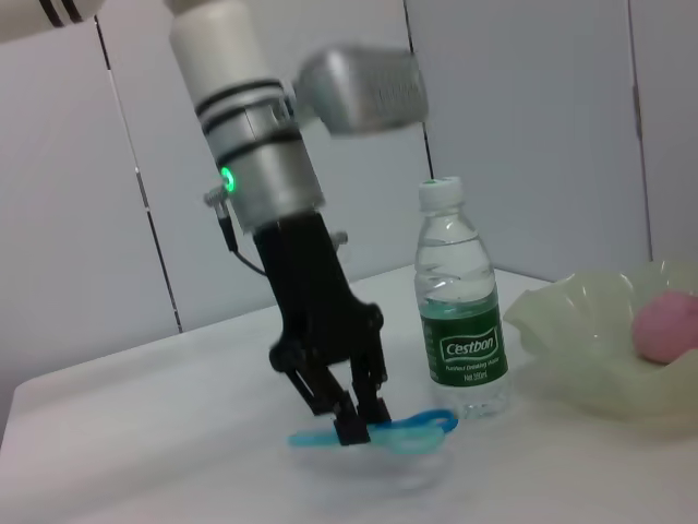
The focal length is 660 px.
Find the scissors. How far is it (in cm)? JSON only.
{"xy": [393, 431], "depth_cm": 39.3}
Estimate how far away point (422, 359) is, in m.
0.631
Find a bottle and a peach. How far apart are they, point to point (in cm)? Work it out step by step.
Bottle: at (460, 307), depth ≈ 47.2 cm
Peach: at (665, 329), depth ≈ 50.9 cm
Offset in the image plane ≈ 16.3 cm
Depth offset = 50.9 - 47.2 = 3.7 cm
Straight-line distance = sqrt(offset in the image plane^2 + depth offset^2) = sqrt(16.3^2 + 3.7^2) = 16.7 cm
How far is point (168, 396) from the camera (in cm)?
66.0
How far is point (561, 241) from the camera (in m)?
0.749
